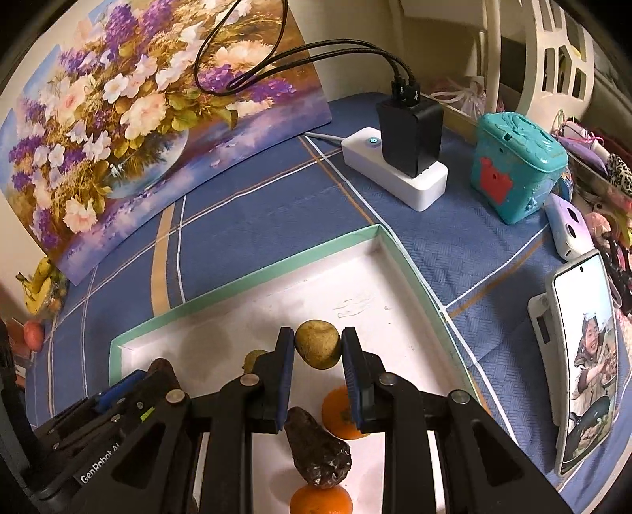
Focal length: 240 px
Comparing how far pixel (407, 450) and pixel (277, 234) are from the camera, the farther is pixel (277, 234).
The depth of pixel (280, 210) is 0.245 m.
Between pixel (225, 195) and pixel (347, 427), the lens is nearest to pixel (347, 427).
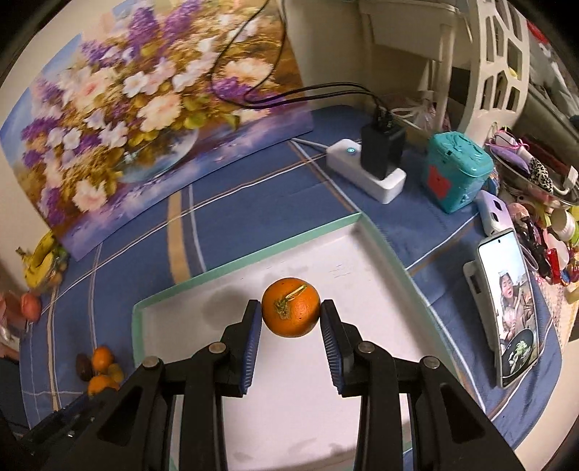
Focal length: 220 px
Comparing how far pixel (110, 320) and pixel (325, 109) are from the camera, the farther is pixel (325, 109).
The depth of pixel (409, 82) is 0.427 m.
Between pixel (417, 199) and pixel (192, 413), the lens is nearest to pixel (192, 413).
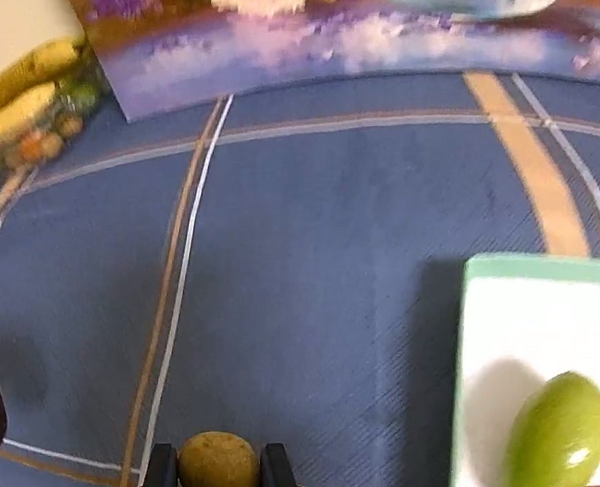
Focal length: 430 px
Comparing how far pixel (308, 296) and pixel (412, 177) are from the camera, the farther is pixel (412, 177).
The depth of pixel (101, 249) is 0.255 m.
Between pixel (353, 44) and pixel (323, 225), the lens is nearest to pixel (323, 225).
